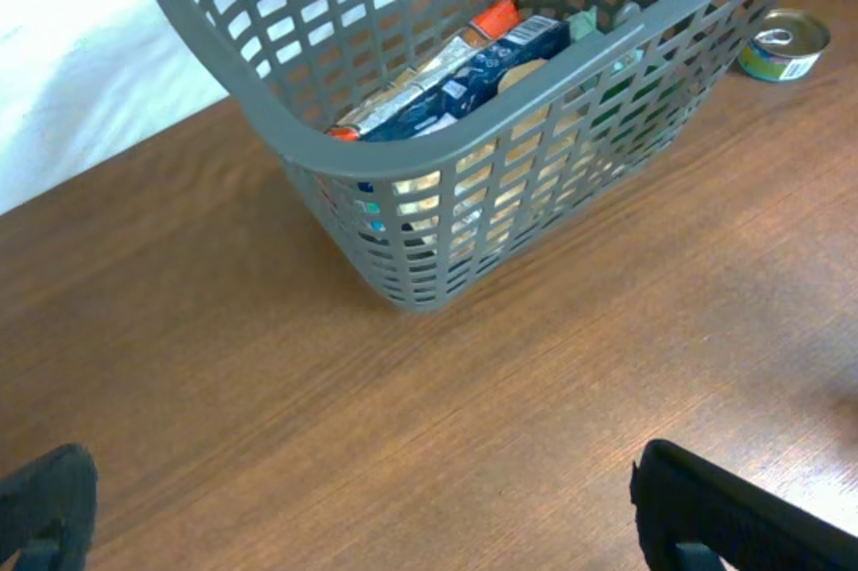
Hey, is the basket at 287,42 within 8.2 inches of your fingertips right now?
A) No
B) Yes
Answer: A
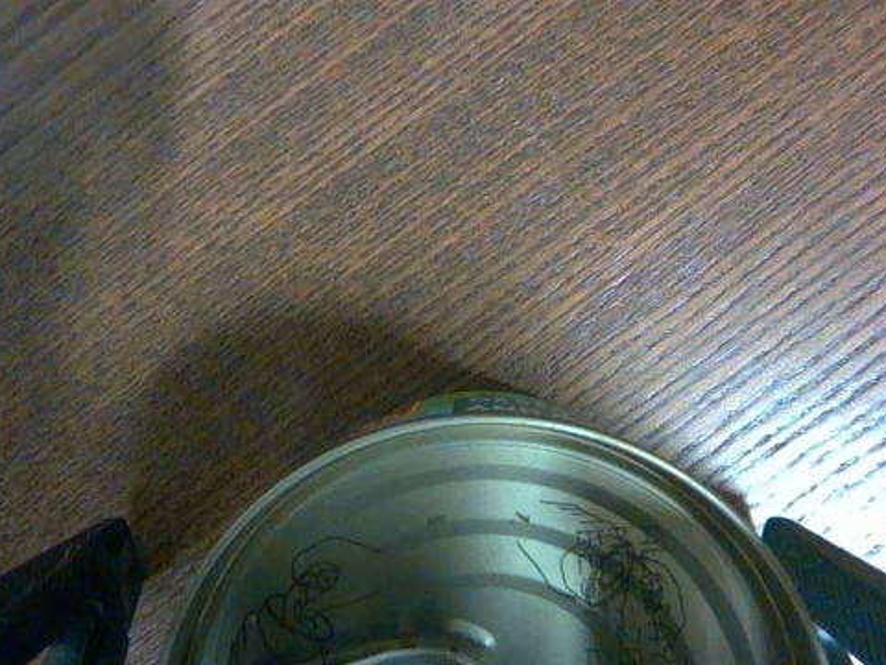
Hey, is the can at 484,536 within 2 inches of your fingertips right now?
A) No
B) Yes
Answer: B
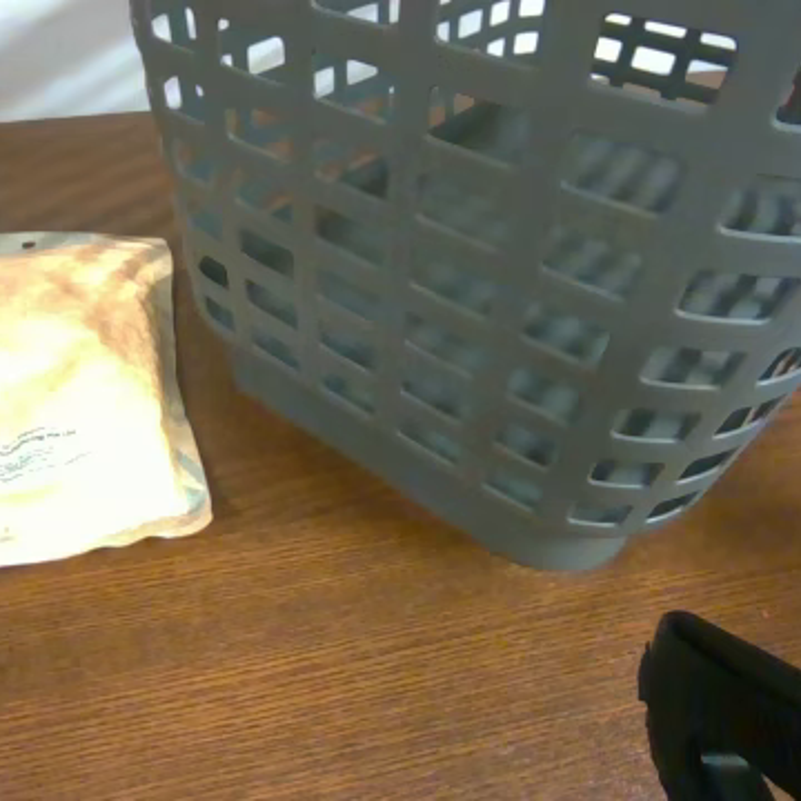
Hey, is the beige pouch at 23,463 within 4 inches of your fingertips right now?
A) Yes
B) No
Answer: B
